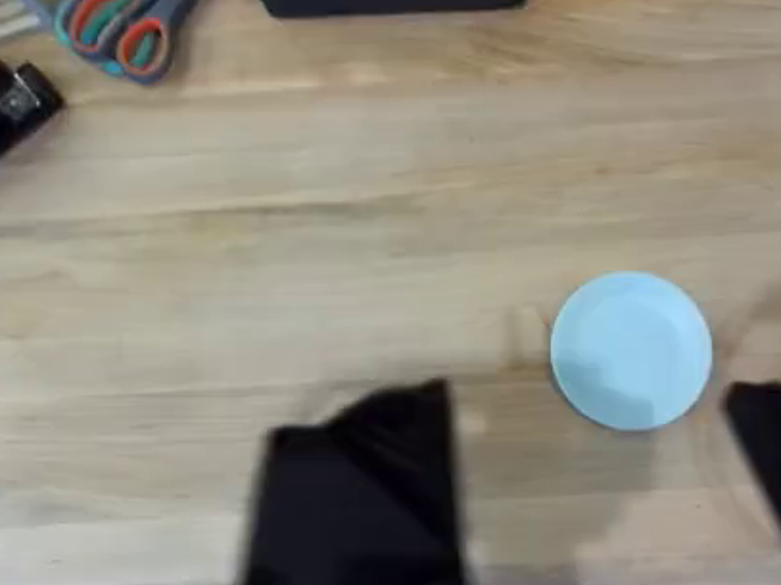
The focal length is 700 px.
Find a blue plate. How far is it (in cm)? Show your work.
Location: (630, 332)
Edge pixels: (551, 351), (710, 351)
Apparent size = 710 − 551 = 159 px
Physical size ≈ 11.3 cm
Distance from the camera = focal length × physical size ÷ apparent size = 700 × 11.3 ÷ 159 = 49.7 cm
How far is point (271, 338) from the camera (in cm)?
52.1
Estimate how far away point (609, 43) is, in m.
0.536
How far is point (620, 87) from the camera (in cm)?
53.2
